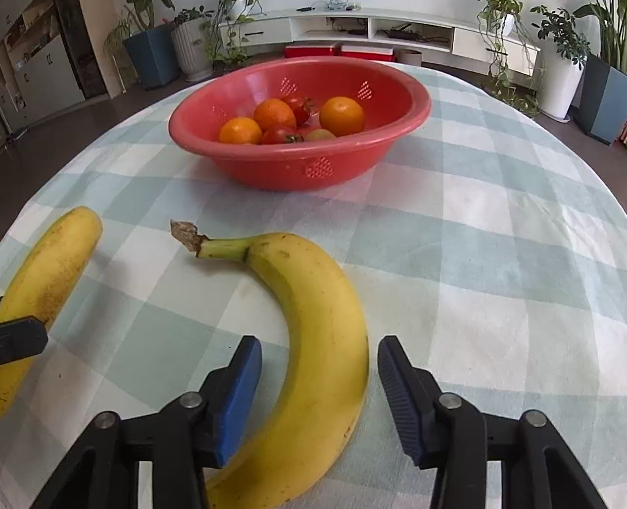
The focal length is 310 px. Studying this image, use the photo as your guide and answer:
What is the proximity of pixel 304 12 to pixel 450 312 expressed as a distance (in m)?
2.065

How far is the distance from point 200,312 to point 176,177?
14.1 centimetres

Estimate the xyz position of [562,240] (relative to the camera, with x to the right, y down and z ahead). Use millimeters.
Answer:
(177, -12, 162)

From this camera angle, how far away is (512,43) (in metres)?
1.106

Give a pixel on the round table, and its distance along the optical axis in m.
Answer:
(539,269), 0.150 m

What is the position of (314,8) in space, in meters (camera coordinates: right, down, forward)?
(0.000, -1.645, 1.530)

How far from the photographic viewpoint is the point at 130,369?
0.133 metres

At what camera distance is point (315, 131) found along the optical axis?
0.213 m

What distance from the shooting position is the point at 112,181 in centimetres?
24.8

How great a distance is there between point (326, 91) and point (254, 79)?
7.2cm

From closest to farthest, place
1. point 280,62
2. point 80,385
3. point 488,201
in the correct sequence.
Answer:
point 80,385 → point 488,201 → point 280,62

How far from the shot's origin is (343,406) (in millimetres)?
96

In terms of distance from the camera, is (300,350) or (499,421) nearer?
(499,421)

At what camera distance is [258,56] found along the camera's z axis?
186.9 cm

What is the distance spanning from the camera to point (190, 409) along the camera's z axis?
72 millimetres

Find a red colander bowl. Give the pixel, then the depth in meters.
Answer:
(386, 86), 0.228 meters

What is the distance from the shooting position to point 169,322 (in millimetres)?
150

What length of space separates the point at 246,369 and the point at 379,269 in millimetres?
91

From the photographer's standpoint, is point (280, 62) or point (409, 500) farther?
point (280, 62)
